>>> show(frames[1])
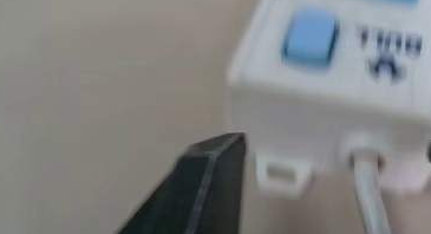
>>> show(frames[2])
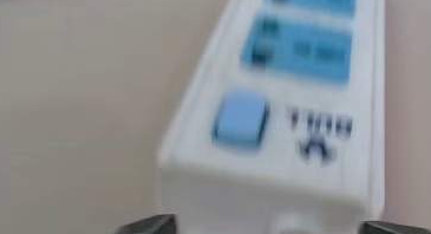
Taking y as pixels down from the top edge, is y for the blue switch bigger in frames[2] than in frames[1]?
yes

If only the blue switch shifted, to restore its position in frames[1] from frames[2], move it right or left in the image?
right

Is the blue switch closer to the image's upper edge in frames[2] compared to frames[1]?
no

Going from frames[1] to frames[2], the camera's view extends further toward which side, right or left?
right

